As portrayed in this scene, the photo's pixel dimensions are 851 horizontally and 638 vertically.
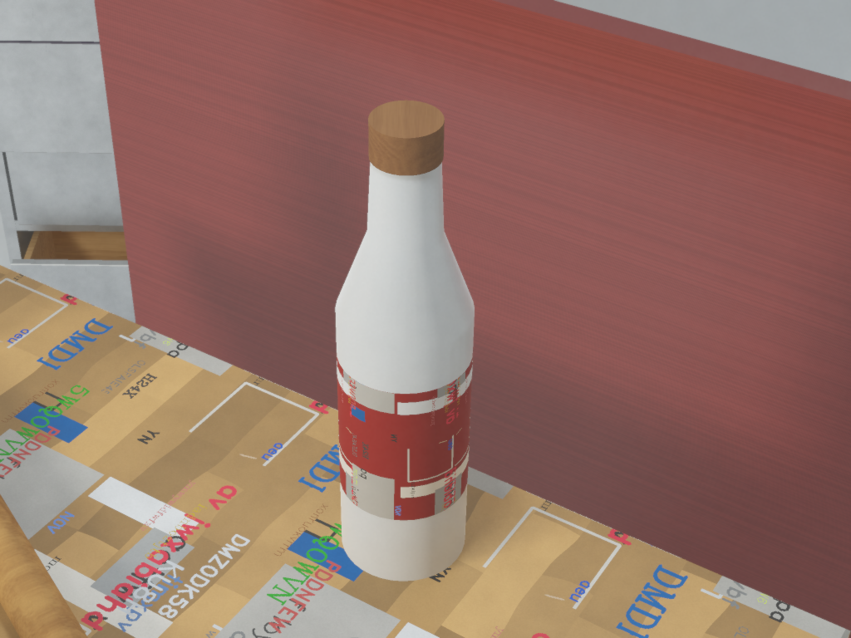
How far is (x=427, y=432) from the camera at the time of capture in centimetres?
65.5

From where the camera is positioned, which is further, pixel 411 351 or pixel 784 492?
pixel 784 492

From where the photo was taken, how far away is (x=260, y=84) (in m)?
1.016

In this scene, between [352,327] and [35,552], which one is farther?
[35,552]

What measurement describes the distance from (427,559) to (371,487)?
0.052 m

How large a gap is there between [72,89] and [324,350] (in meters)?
0.718

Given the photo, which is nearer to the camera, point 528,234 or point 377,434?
point 377,434

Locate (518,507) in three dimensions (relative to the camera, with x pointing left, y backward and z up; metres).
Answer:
(-0.046, -0.749, -0.094)

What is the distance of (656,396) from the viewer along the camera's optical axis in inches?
38.16

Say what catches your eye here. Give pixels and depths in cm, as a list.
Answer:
- bottle (404, 361): 62.9 cm

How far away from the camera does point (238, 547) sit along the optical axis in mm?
725

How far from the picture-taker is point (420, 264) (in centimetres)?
61.6

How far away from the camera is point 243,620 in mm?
688

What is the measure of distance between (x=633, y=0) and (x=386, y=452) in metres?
2.345

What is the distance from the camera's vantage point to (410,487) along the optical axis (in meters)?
0.673

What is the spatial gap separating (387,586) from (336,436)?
0.109 m

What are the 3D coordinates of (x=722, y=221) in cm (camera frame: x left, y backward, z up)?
(-17.2, -87.2, 5.6)

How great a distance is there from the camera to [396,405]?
2.112 feet
